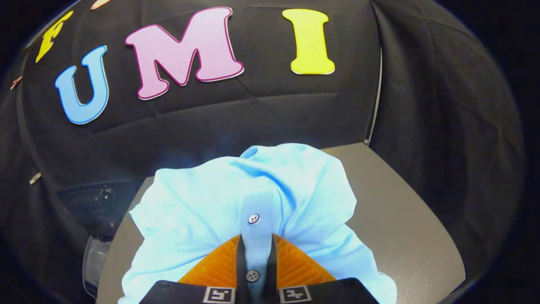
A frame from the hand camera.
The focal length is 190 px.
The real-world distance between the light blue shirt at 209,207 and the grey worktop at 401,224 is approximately 199 mm.
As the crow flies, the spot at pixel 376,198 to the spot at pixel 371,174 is 47 mm.
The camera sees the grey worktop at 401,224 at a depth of 141 mm.
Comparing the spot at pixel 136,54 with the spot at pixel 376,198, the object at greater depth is the spot at pixel 136,54.
